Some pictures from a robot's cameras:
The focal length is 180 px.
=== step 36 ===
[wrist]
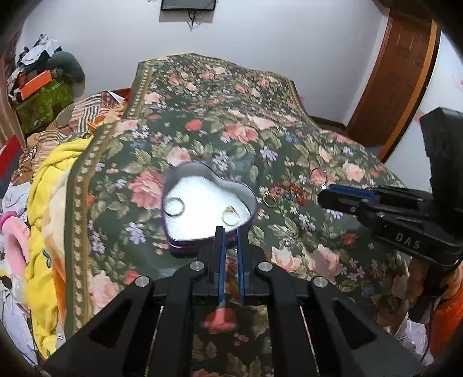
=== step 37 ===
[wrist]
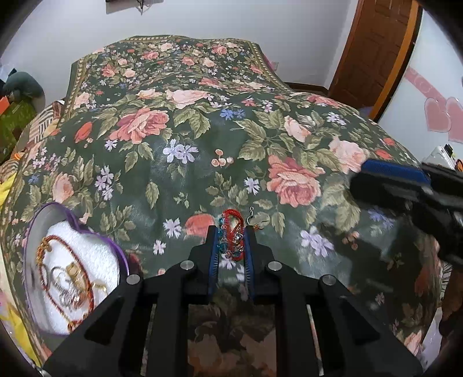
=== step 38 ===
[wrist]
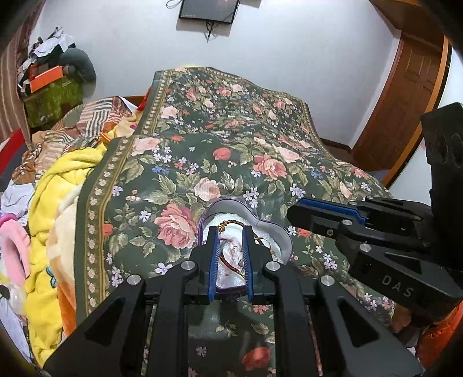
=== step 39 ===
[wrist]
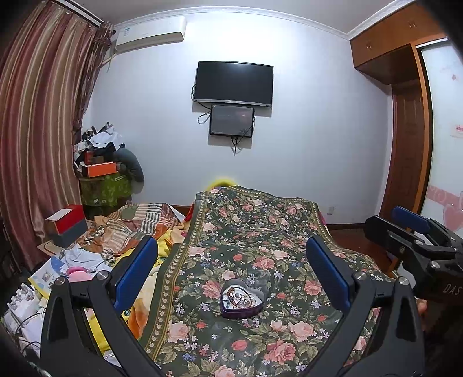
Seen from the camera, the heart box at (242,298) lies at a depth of 34cm.
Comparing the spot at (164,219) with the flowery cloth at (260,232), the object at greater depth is the spot at (164,219).
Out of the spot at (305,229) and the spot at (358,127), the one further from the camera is the spot at (358,127).
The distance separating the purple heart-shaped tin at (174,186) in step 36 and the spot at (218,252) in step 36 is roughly 12cm.
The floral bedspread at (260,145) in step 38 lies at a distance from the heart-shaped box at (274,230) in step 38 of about 18cm.
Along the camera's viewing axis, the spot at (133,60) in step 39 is 142cm out.
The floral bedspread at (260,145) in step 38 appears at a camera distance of 32cm.
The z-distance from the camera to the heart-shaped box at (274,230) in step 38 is 19cm.
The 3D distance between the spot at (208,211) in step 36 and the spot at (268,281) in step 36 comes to 12cm.
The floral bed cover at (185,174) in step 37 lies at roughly 14cm from the camera.
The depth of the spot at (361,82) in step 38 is 136cm.
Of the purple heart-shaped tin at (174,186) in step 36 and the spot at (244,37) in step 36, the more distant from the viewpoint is the spot at (244,37) in step 36.
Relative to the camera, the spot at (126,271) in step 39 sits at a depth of 7cm.
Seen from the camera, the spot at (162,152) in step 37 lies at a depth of 14cm.
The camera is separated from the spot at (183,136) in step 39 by 166cm.
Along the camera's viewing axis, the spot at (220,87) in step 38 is 67cm out.
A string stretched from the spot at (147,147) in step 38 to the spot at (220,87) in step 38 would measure 54cm.
